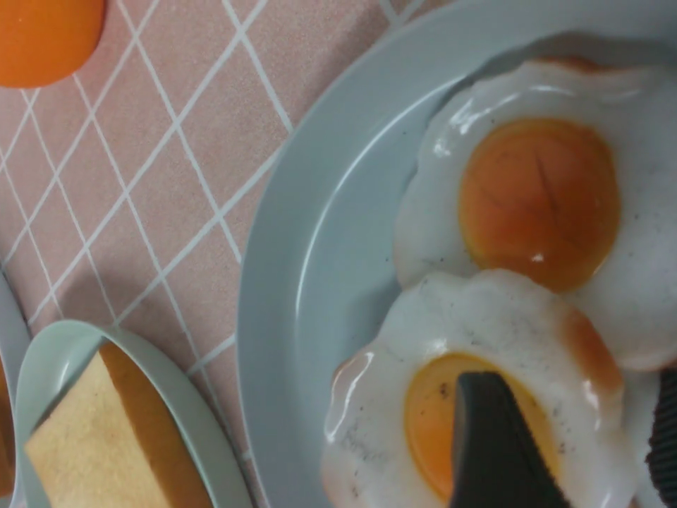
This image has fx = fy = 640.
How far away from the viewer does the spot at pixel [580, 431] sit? 12.0 centimeters
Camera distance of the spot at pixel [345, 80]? 15.2 centimeters
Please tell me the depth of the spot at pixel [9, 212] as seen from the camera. 33.2 centimeters
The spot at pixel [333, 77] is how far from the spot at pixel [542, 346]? 9.0 centimeters
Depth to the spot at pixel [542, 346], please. 12.2 centimeters
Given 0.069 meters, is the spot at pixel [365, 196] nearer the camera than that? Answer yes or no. No
